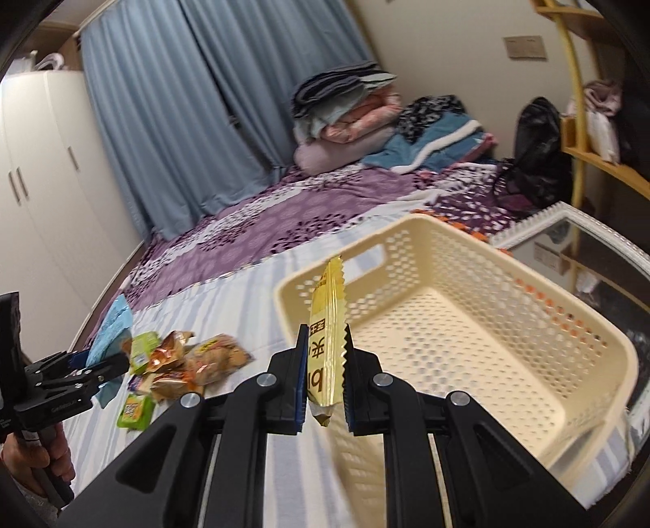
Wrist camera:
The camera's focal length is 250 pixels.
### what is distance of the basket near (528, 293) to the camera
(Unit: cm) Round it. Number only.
15

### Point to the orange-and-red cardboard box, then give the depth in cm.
no orange-and-red cardboard box in this image

